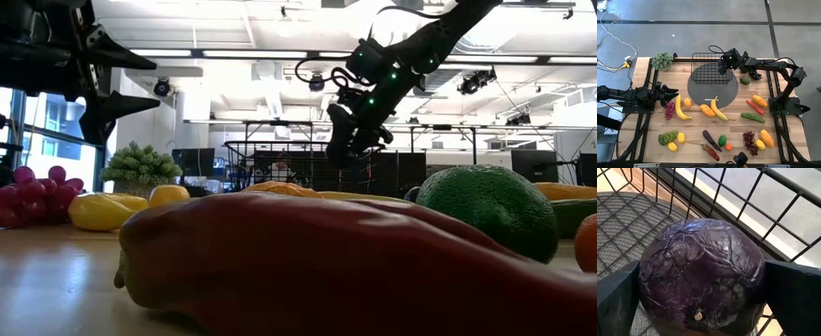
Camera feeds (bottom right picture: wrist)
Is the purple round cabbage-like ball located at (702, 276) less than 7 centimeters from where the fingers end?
Yes
